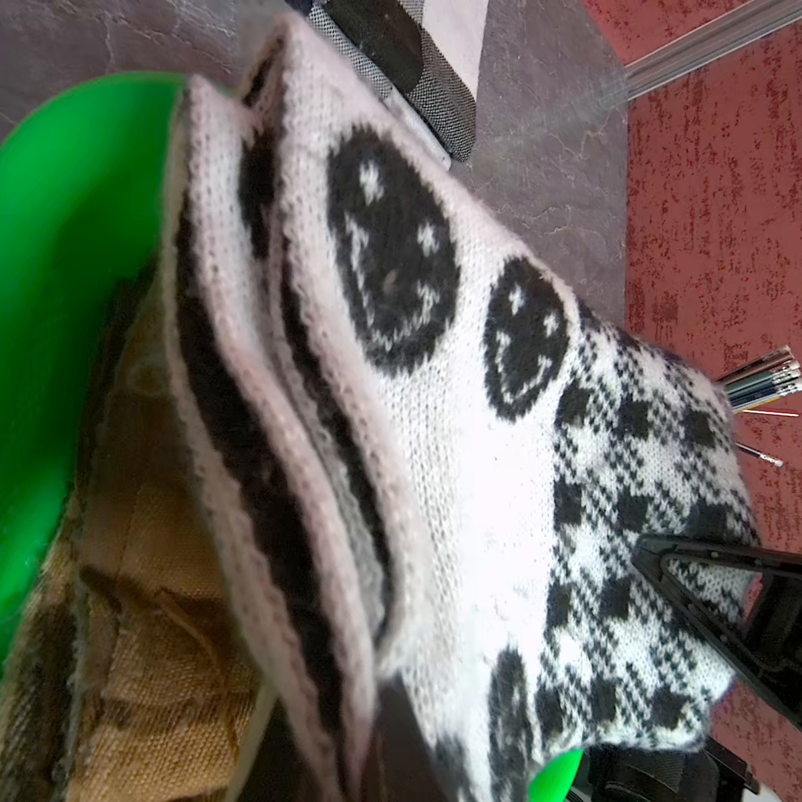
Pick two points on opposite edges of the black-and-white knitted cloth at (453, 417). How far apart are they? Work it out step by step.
Physical size ≈ 25.8 cm
Edges: (352, 73), (554, 755)
Apparent size = √((554 - 352)² + (755 - 73)²) = 711 px
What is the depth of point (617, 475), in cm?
22.1
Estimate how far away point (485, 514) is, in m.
0.165
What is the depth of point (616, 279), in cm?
60.9
